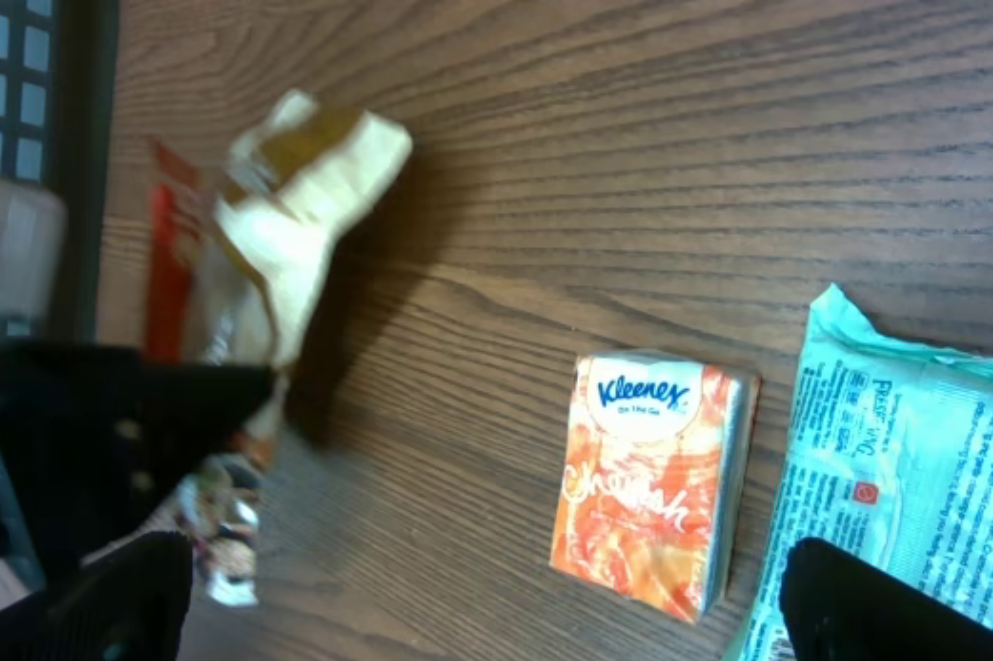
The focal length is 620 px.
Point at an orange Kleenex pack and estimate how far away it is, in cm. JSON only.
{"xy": [662, 408], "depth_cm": 18.0}
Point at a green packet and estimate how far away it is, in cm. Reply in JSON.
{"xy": [946, 460], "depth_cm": 14.0}
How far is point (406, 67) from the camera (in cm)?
27.9
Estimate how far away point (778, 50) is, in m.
0.187
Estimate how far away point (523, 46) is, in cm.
24.3
